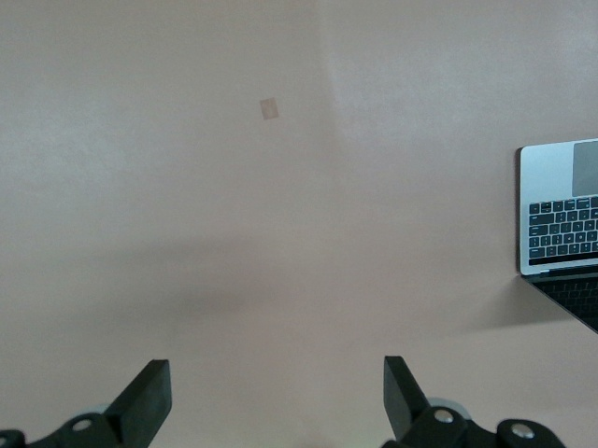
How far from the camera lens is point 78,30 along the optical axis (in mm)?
529

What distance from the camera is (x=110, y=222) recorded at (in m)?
0.581

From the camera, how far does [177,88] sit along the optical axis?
545mm

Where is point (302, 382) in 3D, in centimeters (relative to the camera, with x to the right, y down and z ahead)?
(0.1, 27.1, 63.3)

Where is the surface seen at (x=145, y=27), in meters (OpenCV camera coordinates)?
(-0.231, -0.296, 0.529)

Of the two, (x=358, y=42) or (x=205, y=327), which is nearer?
(x=358, y=42)

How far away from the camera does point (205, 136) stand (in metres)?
0.558

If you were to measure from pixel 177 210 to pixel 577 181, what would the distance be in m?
0.636

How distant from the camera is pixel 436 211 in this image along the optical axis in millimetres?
580

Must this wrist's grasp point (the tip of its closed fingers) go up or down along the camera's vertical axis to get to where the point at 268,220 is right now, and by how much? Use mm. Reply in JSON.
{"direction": "up", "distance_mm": 74}

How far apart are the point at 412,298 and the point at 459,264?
9.5cm

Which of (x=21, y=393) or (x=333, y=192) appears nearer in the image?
(x=333, y=192)

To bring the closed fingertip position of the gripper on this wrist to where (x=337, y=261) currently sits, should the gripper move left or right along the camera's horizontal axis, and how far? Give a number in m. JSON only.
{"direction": "right", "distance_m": 0.069}

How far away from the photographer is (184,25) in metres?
0.528

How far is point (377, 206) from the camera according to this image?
57.9 cm

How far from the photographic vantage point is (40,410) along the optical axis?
0.640 m

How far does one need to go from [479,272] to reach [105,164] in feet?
2.065

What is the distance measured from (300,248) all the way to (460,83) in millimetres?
353

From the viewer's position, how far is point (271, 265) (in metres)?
0.595

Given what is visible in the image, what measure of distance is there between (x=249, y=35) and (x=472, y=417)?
745 millimetres

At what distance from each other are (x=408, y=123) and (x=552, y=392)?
21.31 inches

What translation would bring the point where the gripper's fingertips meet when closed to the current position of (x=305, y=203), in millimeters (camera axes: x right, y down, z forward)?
(15, -101, 413)

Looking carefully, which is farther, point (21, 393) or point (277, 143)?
point (21, 393)

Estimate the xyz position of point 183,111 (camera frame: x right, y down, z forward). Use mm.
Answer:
(-181, -178, 551)

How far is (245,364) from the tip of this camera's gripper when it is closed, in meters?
0.502
